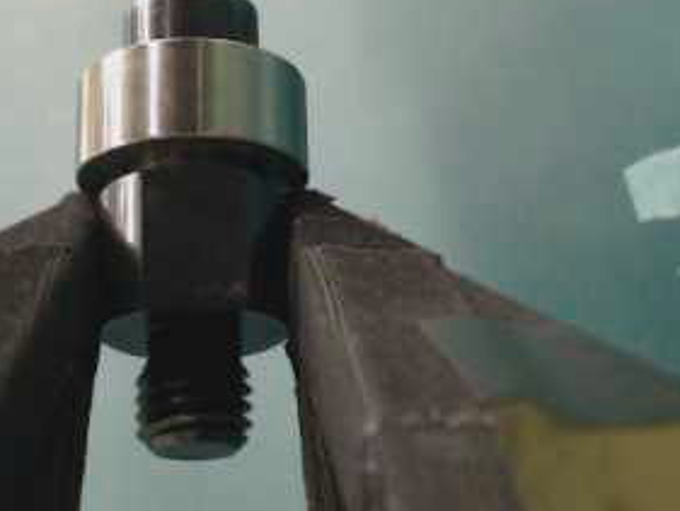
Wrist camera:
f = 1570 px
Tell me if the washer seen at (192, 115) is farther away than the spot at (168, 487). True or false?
False.
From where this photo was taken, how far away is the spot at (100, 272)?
0.151 m.
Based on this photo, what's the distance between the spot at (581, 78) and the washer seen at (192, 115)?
0.083 m.
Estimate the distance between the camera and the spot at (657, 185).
0.213 m.
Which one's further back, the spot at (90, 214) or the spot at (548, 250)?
The spot at (548, 250).
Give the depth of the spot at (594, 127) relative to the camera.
0.218 m.
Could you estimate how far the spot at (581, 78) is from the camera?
0.221 m.
